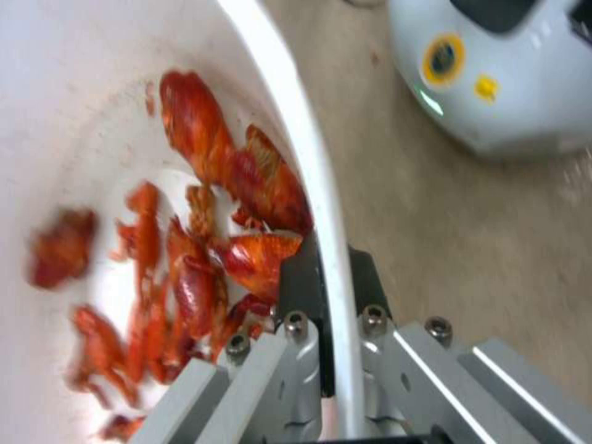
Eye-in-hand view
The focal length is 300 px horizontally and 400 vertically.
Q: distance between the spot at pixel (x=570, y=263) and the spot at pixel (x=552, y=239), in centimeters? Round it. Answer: 5 cm
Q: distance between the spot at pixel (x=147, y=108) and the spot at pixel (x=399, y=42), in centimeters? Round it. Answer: 65 cm
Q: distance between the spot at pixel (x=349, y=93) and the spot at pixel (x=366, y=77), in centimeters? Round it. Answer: 6 cm
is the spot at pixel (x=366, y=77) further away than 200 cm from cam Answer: no
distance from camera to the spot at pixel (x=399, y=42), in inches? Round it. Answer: 27 in
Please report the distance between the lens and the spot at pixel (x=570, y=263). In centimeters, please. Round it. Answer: 71 cm
